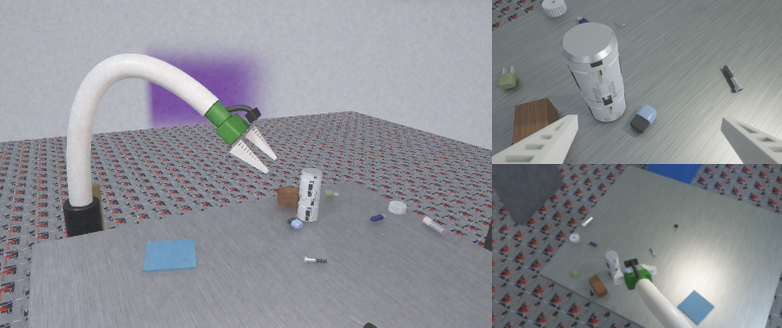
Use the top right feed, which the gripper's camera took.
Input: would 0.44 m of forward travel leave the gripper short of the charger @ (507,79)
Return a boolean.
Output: False
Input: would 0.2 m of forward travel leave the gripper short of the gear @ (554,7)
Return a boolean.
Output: True
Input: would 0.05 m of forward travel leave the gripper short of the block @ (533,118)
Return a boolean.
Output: True
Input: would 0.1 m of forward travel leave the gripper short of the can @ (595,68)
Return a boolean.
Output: False
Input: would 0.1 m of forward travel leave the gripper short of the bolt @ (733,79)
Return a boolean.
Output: True
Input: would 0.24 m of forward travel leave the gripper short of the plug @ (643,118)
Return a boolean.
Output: False
